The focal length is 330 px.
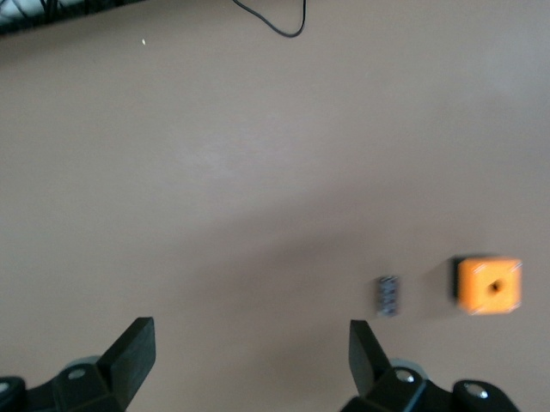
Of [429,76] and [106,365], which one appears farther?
[429,76]

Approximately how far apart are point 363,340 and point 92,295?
528 mm

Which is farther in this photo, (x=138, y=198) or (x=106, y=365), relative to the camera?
(x=138, y=198)

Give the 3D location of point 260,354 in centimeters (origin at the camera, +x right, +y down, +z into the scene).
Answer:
(-2.8, 25.1, 56.2)

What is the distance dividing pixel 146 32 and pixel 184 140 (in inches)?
6.82

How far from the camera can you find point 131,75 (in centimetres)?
50.9

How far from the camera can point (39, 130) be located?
50.3 cm

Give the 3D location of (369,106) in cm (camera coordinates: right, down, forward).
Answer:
(15.3, -16.7, 54.6)

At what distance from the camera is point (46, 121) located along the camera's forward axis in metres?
0.50

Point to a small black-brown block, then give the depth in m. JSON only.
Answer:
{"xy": [388, 294], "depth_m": 0.550}

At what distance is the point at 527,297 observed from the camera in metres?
0.60

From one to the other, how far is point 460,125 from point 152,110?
508mm

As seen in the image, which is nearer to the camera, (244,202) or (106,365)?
(106,365)

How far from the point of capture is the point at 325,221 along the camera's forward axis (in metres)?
0.55

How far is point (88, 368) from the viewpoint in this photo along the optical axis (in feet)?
0.36

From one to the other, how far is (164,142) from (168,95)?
0.07m

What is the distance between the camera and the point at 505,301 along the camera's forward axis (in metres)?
0.53

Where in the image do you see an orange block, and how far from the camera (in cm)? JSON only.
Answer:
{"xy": [489, 286], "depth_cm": 53.3}

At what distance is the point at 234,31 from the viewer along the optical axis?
0.52 m
